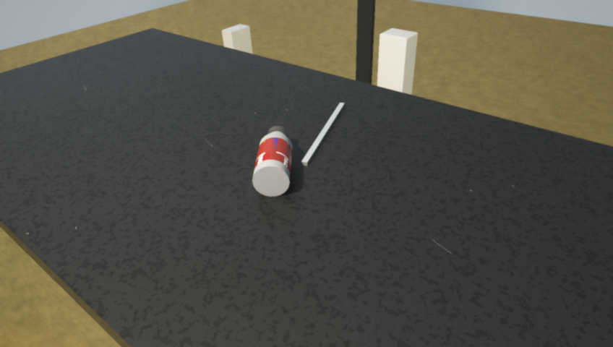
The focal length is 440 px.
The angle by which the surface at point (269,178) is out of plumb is 0 degrees.
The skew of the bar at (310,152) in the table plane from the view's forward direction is 21 degrees.
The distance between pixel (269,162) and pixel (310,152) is 106 millimetres.
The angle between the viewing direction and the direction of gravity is 56 degrees.
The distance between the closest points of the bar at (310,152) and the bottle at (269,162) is 16 millimetres.
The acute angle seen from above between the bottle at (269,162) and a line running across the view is 89 degrees.
